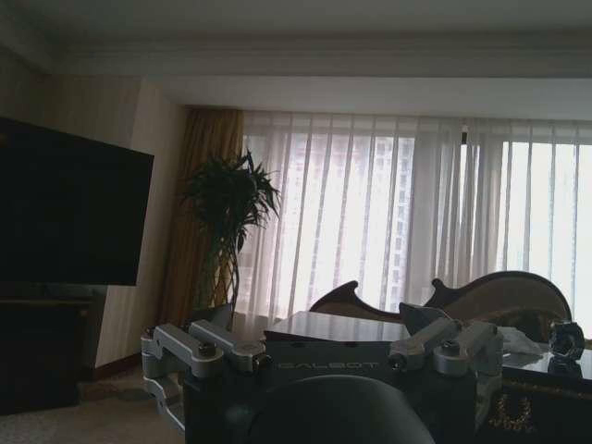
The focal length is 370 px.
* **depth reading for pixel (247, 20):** 2.30 meters
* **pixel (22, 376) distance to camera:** 2.04 meters
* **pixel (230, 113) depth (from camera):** 3.32 meters
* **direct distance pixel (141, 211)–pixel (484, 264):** 2.68 meters
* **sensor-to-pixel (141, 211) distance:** 2.53 meters
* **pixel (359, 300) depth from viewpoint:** 2.52 meters
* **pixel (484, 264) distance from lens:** 2.95 meters
